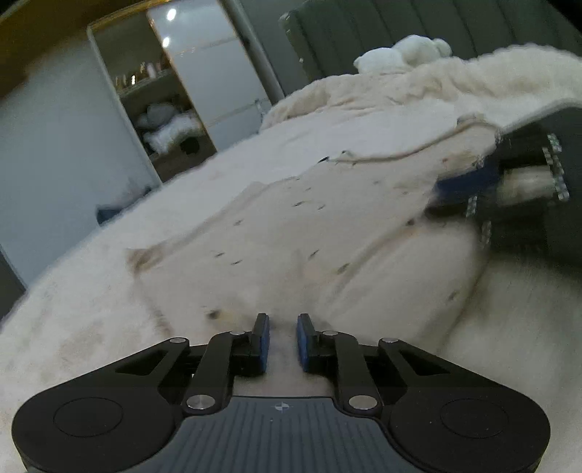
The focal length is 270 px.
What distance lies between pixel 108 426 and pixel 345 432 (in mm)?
55

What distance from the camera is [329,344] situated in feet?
0.304

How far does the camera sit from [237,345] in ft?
0.309

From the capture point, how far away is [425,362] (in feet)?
0.238

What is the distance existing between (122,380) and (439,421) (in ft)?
0.279

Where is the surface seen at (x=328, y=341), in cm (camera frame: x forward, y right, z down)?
(9.3, 1.5, 3.3)

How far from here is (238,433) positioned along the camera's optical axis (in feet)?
0.159

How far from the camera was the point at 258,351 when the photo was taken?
9.1 cm

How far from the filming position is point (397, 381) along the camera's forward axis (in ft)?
0.218

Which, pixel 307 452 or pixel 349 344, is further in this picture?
pixel 349 344

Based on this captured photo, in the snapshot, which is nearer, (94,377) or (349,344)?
(94,377)

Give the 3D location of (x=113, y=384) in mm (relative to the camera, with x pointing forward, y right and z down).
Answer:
(58, -49, 38)

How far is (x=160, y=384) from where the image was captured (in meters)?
0.063

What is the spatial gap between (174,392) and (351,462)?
0.050 meters

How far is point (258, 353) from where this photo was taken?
0.296 feet

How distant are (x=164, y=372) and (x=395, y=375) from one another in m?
0.068

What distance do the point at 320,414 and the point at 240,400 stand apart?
0.020 metres

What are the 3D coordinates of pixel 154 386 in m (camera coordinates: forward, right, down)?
(0.061, -0.036, 0.037)

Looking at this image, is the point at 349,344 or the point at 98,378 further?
the point at 349,344

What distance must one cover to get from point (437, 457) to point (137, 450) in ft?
0.204

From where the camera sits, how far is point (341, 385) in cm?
6.7
